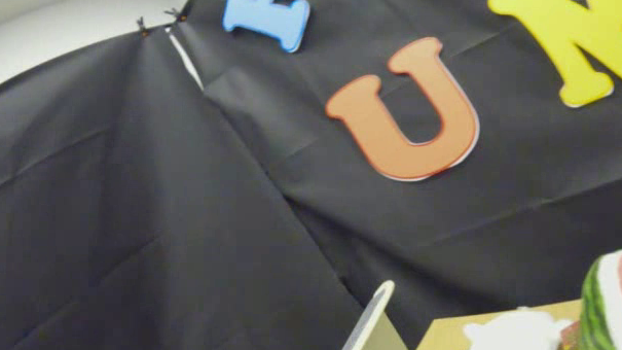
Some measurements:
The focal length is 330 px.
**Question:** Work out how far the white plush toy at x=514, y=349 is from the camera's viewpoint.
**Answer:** In camera coordinates, the white plush toy at x=514, y=349 has a depth of 33.8 cm.

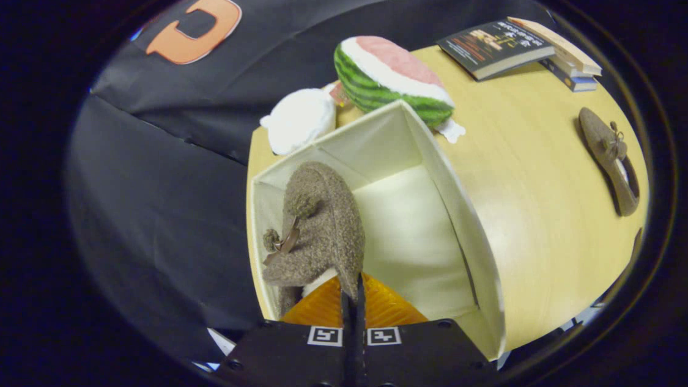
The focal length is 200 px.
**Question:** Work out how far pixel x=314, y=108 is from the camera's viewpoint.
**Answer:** In camera coordinates, pixel x=314, y=108 has a depth of 31.3 cm.

